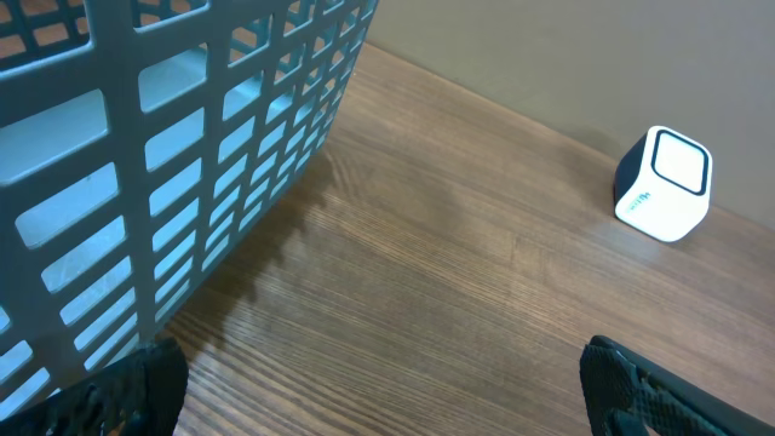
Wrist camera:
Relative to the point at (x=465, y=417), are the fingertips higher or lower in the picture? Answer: In the picture, the fingertips appear higher than the point at (x=465, y=417).
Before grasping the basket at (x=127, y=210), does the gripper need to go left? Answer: Yes
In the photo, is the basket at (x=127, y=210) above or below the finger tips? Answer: The basket at (x=127, y=210) appears above the finger tips in the photo.
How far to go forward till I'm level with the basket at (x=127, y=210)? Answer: 0.039 m more.
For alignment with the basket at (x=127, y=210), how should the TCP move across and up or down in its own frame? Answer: The gripper should go 0.080 m left and 0.021 m up.
